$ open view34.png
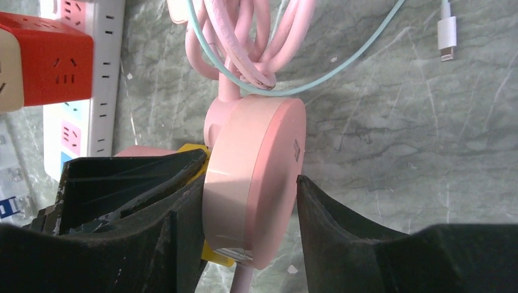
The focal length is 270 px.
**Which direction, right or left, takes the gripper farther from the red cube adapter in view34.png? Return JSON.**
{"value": "right"}

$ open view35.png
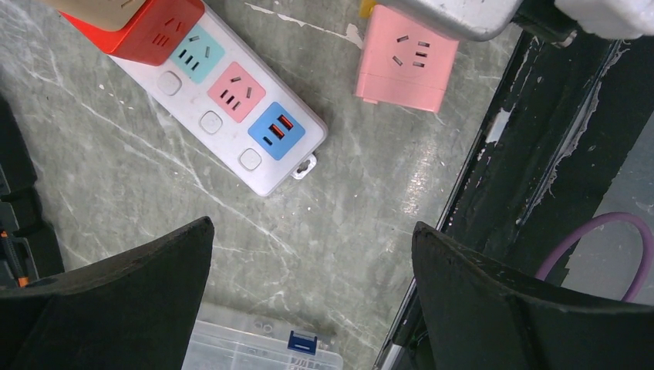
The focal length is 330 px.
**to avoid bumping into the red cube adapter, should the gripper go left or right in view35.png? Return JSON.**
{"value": "right"}

